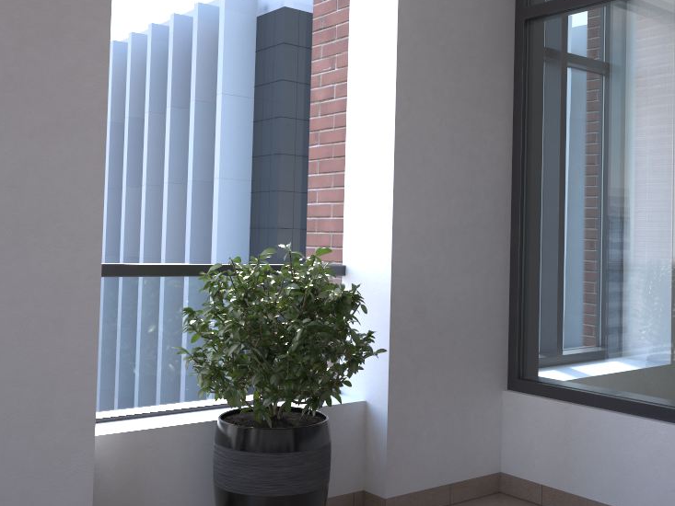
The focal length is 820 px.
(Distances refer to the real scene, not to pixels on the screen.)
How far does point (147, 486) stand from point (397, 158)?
1678 mm

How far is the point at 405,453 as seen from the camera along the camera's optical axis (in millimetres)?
3665

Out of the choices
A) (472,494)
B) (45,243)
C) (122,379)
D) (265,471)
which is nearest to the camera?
(45,243)

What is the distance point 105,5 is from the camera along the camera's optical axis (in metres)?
2.77

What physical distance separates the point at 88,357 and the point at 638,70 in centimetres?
255

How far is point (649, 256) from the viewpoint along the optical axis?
3.48 meters

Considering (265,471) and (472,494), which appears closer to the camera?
(265,471)

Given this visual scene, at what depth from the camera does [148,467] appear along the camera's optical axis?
309 cm

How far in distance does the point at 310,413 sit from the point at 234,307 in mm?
652

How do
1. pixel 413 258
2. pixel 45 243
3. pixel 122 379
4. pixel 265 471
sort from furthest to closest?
pixel 413 258 > pixel 122 379 > pixel 265 471 > pixel 45 243

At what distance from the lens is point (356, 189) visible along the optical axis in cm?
379

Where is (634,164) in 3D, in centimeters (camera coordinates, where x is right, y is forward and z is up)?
(131, 354, 39)

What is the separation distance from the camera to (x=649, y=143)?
3478 mm

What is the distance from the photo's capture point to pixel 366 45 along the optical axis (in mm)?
3747

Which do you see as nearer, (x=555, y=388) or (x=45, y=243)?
(x=45, y=243)

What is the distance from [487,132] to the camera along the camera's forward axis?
394 cm

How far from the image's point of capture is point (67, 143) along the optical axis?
107 inches

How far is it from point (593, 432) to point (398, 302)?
3.42ft

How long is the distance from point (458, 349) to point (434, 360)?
0.16m

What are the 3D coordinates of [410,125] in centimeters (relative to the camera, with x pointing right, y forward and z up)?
(33, 363, 57)

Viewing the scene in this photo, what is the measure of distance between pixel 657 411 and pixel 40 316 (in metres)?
2.46

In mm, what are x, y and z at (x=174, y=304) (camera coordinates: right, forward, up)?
(-658, 3343, -209)

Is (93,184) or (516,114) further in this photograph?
(516,114)
